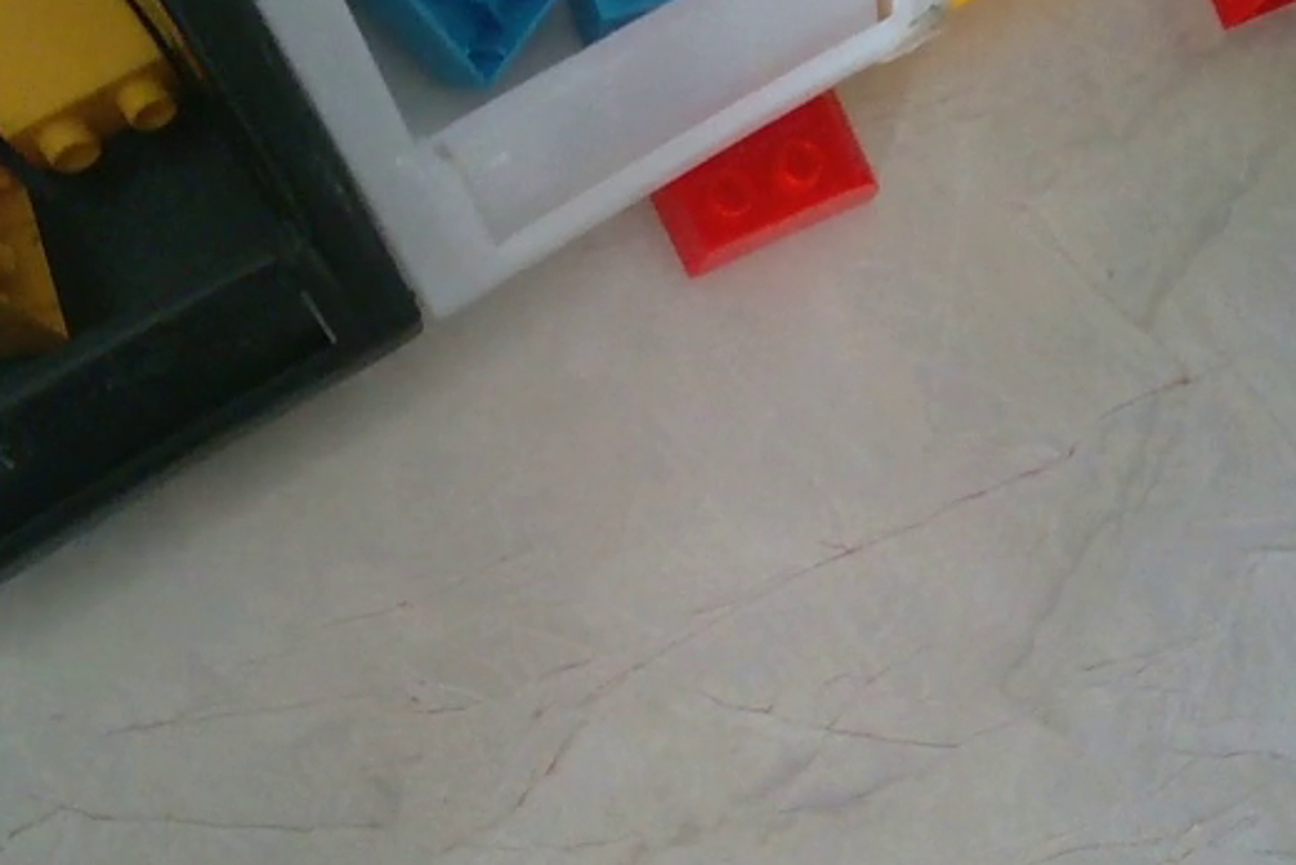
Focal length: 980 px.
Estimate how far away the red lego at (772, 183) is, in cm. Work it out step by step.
Real span ≈ 4.4 cm
Edges: (669, 235), (856, 141)
Span in the image = √((856 - 669)² + (235 - 141)²) = 209 px
Depth = focal length · real span / span in the image = 980 · 4.4 / 209 = 20.6 cm
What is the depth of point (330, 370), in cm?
16.7
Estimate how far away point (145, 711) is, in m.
0.189
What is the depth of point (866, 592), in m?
0.219
